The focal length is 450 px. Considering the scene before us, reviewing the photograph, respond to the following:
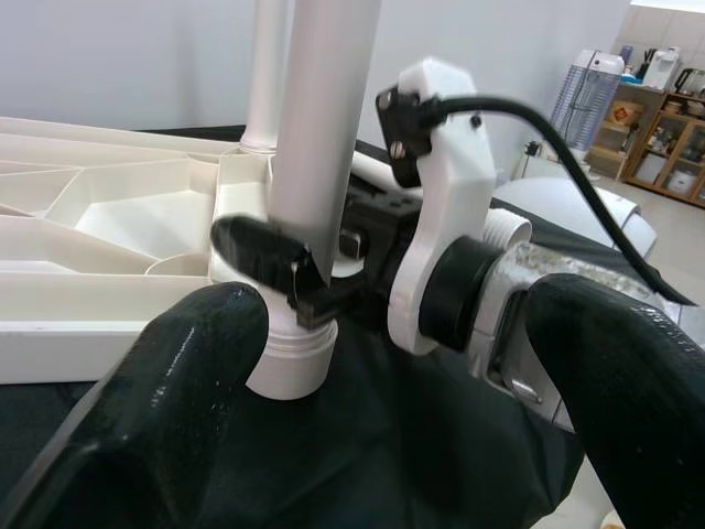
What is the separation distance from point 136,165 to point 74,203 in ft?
0.20

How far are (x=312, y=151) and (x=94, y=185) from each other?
27.1 cm

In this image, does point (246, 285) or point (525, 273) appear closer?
point (246, 285)

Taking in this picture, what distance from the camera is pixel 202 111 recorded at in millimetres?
567

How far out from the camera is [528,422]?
0.25m

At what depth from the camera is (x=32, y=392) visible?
8.07 inches

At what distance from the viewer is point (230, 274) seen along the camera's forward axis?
23.0 cm

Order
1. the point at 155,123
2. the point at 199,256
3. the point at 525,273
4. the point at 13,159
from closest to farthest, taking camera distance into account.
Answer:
the point at 525,273, the point at 199,256, the point at 13,159, the point at 155,123

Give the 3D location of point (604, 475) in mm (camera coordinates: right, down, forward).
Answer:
(41, 36, 75)

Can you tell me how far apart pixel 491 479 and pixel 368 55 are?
0.659 ft

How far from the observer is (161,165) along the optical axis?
39.5 centimetres

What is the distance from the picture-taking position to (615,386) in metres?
0.07

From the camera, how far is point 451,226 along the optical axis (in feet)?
0.56

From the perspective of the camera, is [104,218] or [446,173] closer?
[446,173]

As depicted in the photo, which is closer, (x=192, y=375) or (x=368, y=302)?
(x=192, y=375)

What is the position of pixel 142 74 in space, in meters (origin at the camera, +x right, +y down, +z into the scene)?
(-0.238, -0.208, 0.491)

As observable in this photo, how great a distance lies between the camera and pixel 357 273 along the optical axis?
0.665 feet

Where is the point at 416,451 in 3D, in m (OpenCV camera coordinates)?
(0.029, 0.094, 0.223)

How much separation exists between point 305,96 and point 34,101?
0.38 meters

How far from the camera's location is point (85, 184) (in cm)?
35.7

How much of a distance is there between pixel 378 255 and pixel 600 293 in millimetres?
115

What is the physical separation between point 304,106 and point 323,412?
15.0cm

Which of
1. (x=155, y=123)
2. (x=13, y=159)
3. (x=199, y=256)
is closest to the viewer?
(x=199, y=256)
